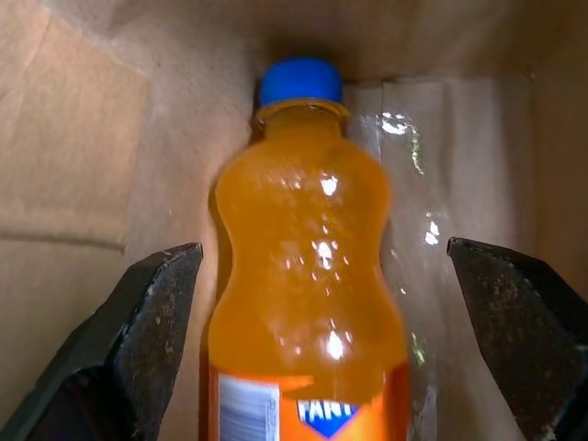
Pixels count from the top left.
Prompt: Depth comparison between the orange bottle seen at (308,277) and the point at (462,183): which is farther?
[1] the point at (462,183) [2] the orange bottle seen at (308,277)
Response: 1

